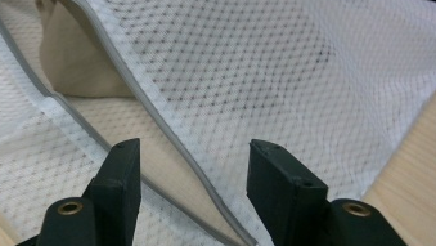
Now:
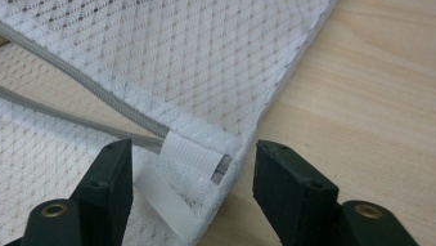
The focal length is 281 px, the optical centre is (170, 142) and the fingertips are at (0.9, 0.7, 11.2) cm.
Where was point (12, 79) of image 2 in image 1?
[110, 132]
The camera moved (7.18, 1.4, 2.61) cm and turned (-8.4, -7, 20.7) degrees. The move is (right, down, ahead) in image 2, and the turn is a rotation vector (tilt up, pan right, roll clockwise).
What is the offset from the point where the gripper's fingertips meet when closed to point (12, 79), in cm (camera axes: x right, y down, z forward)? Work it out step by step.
Match in image 1: (110, 132)
Lens distortion: small
Corrected for the turn = (110, 132) rotated by (8.4, 7, -20.7) degrees = (137, 107)
Disparity in x = 137 - 12 = 125 px
Pixels from centre = 137 - 170 = -33 px
Depth = (focal length * move right - pixels from centre * move ahead) / disparity = (281 * 7.18 - (-33) * 2.61) / 125 = (2017.58 - (-86.13)) / 125 = 2103.71 / 125 = 16.8 cm
Right of the camera = (x - centre x) * depth / focal length = (12 - 170) * 16.8 / 281 = -9.4 cm
Down from the camera = (y - centre y) * depth / focal length = (79 - 142) * 16.8 / 281 = -3.8 cm
Offset = (right, down, depth) - fingertips = (-9.4, -3.8, 16.8) - (0.9, 0.7, 11.2) = (-10.3, -4.5, 5.6) cm
Would closing now pinch that exact spot? no
